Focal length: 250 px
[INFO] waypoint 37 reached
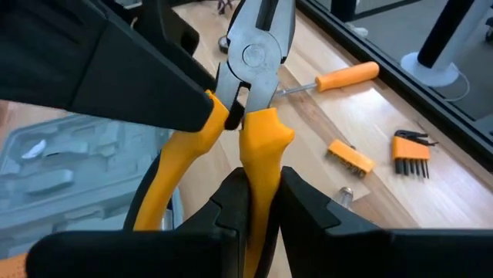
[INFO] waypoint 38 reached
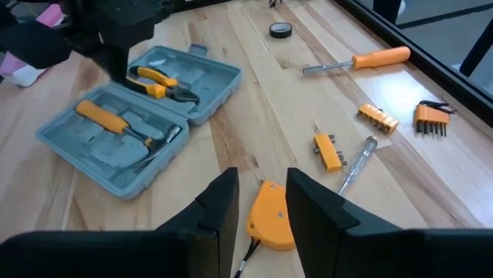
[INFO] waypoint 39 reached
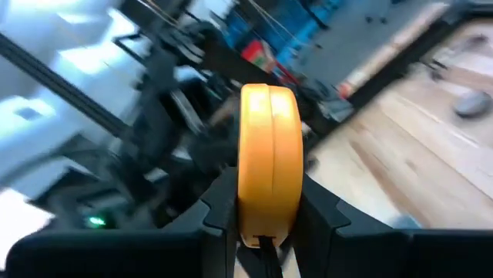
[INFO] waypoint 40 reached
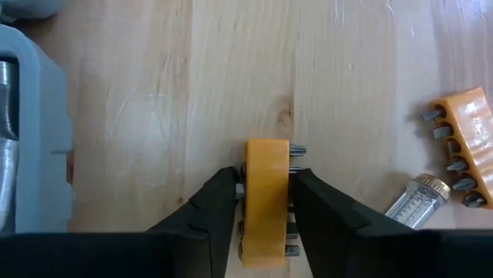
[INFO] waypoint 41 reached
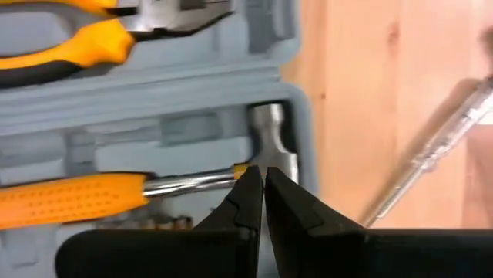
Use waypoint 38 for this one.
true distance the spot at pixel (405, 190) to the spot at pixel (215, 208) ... 271 millimetres
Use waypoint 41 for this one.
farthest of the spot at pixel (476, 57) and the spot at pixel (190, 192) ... the spot at pixel (476, 57)
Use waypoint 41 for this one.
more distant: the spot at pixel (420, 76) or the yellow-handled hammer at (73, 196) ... the spot at pixel (420, 76)
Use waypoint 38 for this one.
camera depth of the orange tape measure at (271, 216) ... 244 millimetres
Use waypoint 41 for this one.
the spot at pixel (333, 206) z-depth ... 155 millimetres
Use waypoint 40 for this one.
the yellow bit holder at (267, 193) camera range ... 98 millimetres
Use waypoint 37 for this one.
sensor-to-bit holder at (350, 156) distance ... 270 millimetres
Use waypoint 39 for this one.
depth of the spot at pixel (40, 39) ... 2998 millimetres
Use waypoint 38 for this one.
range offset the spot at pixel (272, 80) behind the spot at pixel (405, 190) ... 144 millimetres
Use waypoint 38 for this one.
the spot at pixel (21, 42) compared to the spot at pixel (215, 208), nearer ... the spot at pixel (215, 208)
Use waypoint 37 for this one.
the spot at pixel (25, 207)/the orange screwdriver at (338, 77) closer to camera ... the spot at pixel (25, 207)
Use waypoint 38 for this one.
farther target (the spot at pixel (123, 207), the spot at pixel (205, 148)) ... the spot at pixel (205, 148)
